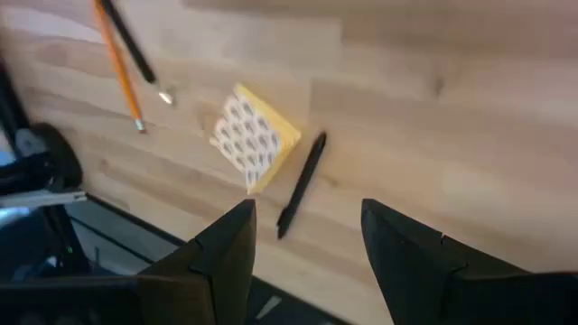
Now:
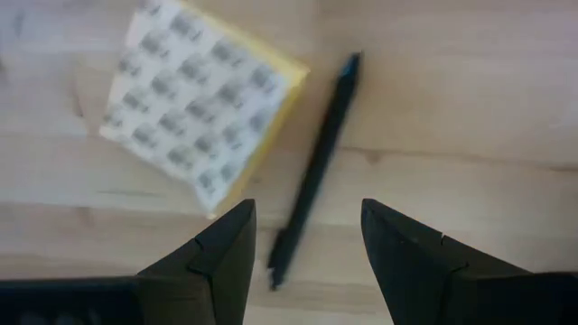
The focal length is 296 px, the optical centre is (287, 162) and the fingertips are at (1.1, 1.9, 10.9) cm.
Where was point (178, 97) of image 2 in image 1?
[242, 134]
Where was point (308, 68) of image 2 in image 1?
[300, 135]
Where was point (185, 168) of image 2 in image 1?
[242, 166]
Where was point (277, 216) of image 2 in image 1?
[283, 201]
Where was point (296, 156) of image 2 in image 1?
[293, 174]
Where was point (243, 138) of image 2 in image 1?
[265, 162]
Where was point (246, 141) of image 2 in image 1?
[268, 162]
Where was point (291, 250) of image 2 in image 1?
[289, 220]
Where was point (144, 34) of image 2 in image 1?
[231, 106]
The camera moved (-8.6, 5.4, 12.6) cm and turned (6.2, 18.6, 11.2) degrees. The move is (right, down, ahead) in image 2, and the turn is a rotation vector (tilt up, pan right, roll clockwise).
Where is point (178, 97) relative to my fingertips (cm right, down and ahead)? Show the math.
Same point in image 1: (242, 134)
Lens distortion: small
Corrected for the turn = (242, 134) rotated by (-6.2, -18.6, -11.2) degrees = (133, 185)
Shift in y = 185 − 97 = 88 px
Pixels from centre = 185 − 162 = 23 px
Depth = (focal length × move down − pixels from centre × move ahead) / shift = (296 × 5.4 − 23 × 12.6) / 88 = (1598.4 − 289.8) / 88 = 1308.6 / 88 = 14.9 cm
Right of the camera = (x − centre x) × depth / focal length = (178 − 287) × 14.9 / 296 = -5.5 cm
Down from the camera = (y − centre y) × depth / focal length = (97 − 162) × 14.9 / 296 = -3.3 cm
From the fingertips = (right, down, depth) − fingertips = (-5.5, -3.3, 14.9) − (1.1, 1.9, 10.9) = (-6.6, -5.2, 4.0) cm
Would the fingertips close on that exact spot? no
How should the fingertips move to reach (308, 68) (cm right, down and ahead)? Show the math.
Same point in image 1: (300, 135)
Lens distortion: small
Corrected for the turn = (300, 135) rotated by (-6.2, -18.6, -11.2) degrees = (200, 174)
Shift in x = 200 − 308 = -108 px
Pixels from centre = 200 − 287 = -87 px
Depth = (focal length × move right − pixels from centre × move ahead) / shift = (296 × (-8.6) − (-87) × 12.6) / (-108) = (-2545.6 − (-1096.2)) / (-108) = -1449.4 / (-108) = 13.4 cm
Right of the camera = (x − centre x) × depth / focal length = (308 − 287) × 13.4 / 296 = 1.0 cm
Down from the camera = (y − centre y) × depth / focal length = (68 − 162) × 13.4 / 296 = -4.3 cm
From the fingertips = (right, down, depth) − fingertips = (1.0, -4.3, 13.4) − (1.1, 1.9, 10.9) = (-0.1, -6.2, 2.5) cm
Would the fingertips close on that exact spot? no
